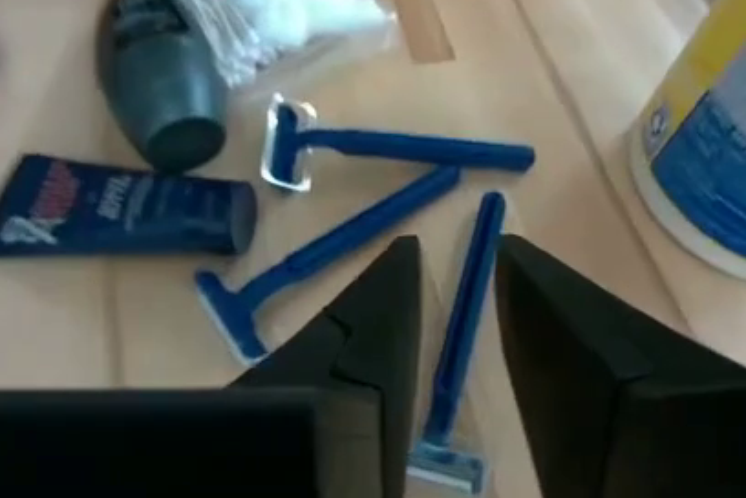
axial distance tip to the thin blue razor at pixel x=447, y=465	5 centimetres
the white puffy packet at pixel x=289, y=21 fingertip range	20 centimetres
wrist frame vert delta from the tool axis to the thin blue razor at pixel x=447, y=465	down 10 centimetres
